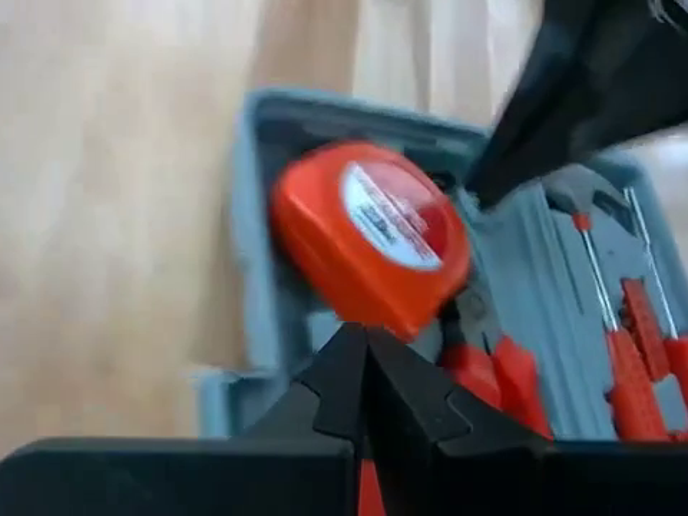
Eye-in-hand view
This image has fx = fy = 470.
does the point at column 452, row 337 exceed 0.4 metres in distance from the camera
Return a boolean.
False
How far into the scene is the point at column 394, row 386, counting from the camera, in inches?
3.0 inches.
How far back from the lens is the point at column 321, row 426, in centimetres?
6.1 centimetres.
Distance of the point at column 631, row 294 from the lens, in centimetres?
23.1 centimetres.
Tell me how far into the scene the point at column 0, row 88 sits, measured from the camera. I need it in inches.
4.9 inches.
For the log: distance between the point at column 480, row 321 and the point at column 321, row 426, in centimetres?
11.8 centimetres.
